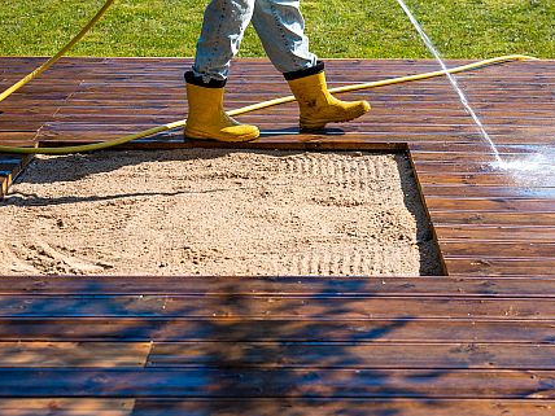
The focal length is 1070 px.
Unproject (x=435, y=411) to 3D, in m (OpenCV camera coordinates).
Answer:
(0.33, 0.43, 2.27)

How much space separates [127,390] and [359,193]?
4.96 ft

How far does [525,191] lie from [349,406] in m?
1.47

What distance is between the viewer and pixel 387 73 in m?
5.04

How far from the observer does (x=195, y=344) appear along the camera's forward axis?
8.38 ft

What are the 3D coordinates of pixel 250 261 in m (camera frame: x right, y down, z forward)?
(-0.08, 0.16, 3.14)

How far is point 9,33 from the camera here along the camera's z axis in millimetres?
7043

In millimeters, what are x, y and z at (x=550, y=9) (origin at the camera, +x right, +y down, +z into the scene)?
(1934, -1406, 7513)

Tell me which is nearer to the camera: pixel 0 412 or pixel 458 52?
pixel 0 412

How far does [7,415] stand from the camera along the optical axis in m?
2.27

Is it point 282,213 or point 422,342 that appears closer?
point 422,342

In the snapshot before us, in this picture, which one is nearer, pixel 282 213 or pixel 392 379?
pixel 392 379

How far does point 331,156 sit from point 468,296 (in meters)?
1.33

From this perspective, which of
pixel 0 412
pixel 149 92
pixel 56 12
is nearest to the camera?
pixel 0 412

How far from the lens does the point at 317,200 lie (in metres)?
3.59

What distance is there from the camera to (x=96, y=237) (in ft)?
10.9

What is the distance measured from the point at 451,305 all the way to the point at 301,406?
62cm

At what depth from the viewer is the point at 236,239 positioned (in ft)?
10.8

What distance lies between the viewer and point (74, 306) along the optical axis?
275cm

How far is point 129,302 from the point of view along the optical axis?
2.76m

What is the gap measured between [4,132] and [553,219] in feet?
7.06

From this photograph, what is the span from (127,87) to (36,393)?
2676mm

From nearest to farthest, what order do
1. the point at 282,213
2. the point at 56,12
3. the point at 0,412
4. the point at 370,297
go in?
the point at 0,412, the point at 370,297, the point at 282,213, the point at 56,12
